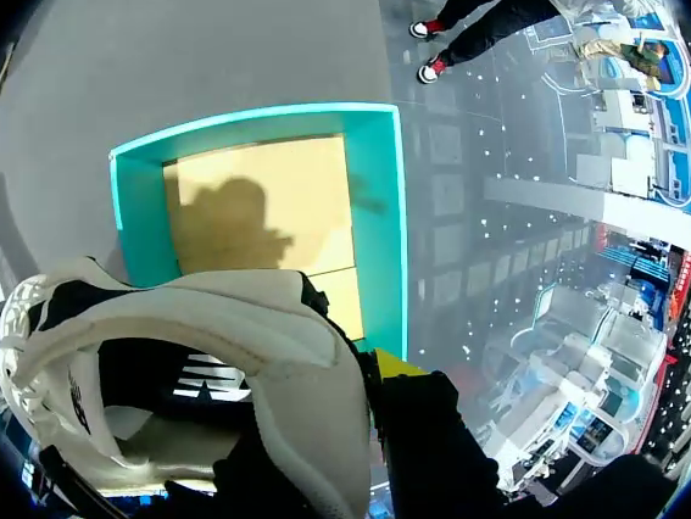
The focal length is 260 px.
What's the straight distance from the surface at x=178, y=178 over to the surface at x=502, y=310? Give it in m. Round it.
0.78 meters
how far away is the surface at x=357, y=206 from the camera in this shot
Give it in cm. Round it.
36 centimeters
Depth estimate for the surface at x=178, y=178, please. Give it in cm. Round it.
30 centimeters
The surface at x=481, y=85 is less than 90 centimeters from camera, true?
Yes
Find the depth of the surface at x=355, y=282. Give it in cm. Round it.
43 centimeters
